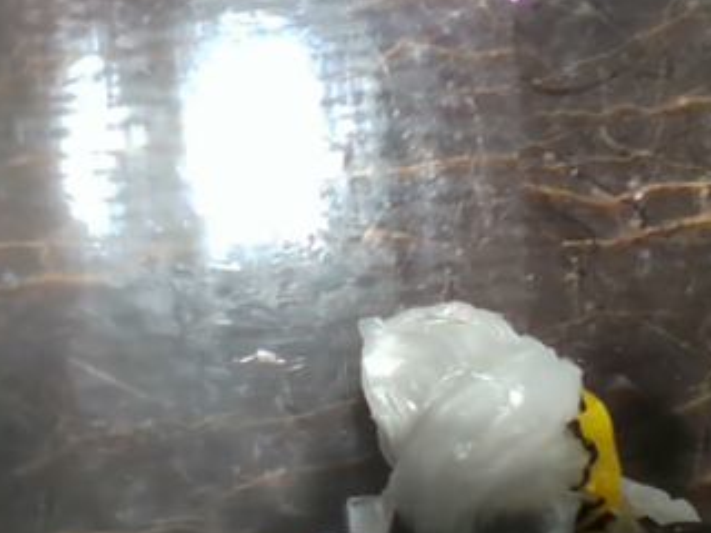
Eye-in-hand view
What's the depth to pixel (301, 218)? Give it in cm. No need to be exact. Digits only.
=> 39
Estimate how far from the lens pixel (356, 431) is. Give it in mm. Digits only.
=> 391
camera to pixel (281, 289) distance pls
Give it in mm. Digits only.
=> 390
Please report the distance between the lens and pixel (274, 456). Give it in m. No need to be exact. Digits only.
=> 0.39
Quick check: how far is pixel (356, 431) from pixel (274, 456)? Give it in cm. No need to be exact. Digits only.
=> 3
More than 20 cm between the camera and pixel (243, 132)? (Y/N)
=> Y.
